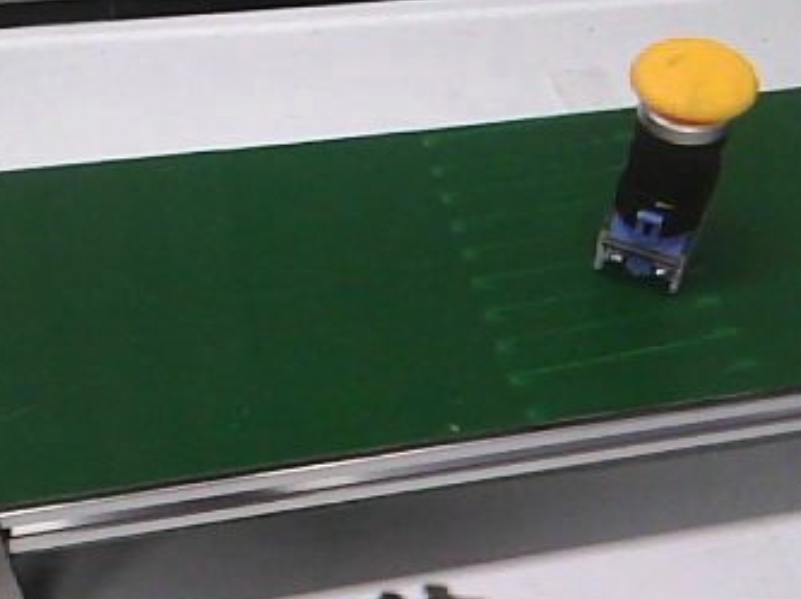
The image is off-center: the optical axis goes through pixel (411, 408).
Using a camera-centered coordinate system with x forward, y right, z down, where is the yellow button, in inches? (13.3, 3.1, -3.7)
